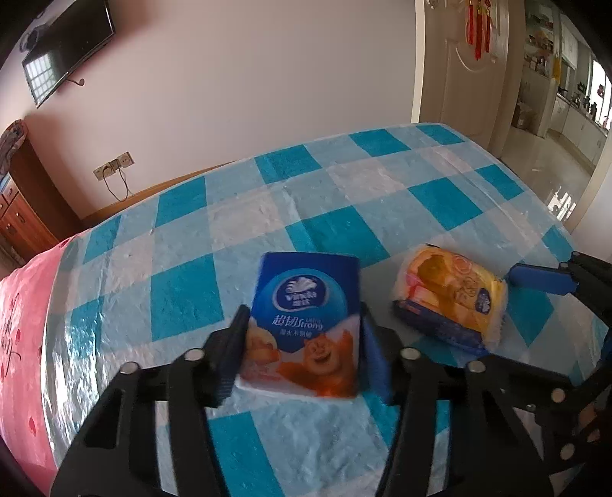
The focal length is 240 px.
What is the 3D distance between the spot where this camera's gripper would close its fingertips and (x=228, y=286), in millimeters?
52

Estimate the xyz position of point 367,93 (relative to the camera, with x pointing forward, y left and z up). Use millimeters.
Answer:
(1042, -357, 860)

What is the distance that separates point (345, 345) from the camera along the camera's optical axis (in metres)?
0.094

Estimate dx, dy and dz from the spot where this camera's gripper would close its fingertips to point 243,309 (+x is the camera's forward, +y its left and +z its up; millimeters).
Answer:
(-22, 28, 6)

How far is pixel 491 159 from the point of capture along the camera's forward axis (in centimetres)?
22.2

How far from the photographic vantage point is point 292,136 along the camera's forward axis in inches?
47.30

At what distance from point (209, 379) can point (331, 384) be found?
48 millimetres

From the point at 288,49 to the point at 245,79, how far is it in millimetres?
260

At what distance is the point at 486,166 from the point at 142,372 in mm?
353

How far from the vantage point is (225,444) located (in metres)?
0.086

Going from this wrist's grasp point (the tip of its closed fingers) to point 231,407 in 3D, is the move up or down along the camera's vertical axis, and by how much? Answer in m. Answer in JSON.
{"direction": "down", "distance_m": 0.049}

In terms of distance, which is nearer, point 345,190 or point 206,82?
point 345,190

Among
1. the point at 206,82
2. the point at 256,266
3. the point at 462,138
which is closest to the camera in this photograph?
the point at 256,266

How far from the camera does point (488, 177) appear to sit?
0.197 meters

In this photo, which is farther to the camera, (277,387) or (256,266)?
(256,266)

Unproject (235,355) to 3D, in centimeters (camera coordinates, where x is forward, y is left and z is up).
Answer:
(8.5, 2.7, -4.3)

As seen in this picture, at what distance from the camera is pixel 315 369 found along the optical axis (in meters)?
0.088

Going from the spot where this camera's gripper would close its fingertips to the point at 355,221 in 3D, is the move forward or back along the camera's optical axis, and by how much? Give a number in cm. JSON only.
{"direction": "forward", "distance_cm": 3.9}

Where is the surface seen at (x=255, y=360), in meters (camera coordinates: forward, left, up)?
(0.092, 0.020, -0.048)

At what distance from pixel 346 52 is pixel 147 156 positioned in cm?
123.2

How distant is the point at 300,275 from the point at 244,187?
0.128 m

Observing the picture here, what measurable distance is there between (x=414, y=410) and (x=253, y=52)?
1245mm

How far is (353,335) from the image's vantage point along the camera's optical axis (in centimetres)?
9.6

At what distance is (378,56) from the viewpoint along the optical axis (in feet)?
2.831

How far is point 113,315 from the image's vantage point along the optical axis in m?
0.135

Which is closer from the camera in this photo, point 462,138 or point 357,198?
point 357,198

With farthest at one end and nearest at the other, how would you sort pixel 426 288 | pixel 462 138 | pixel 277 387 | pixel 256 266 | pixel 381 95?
pixel 381 95
pixel 462 138
pixel 256 266
pixel 426 288
pixel 277 387
